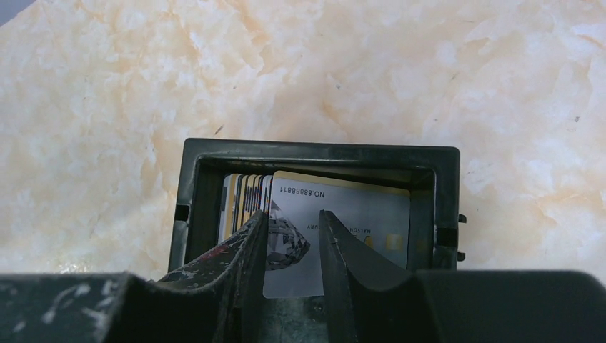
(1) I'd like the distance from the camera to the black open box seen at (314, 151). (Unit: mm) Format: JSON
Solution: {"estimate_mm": 130}
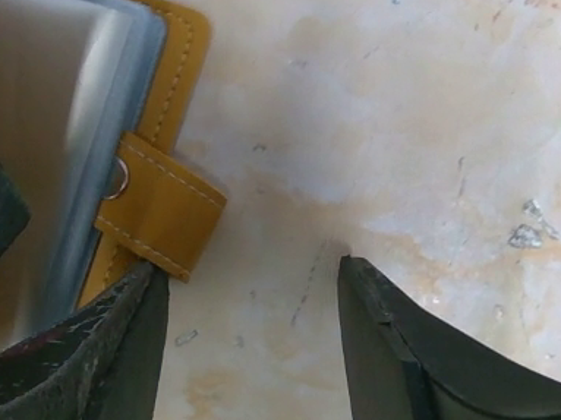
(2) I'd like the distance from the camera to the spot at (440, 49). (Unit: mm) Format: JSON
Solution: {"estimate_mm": 150}
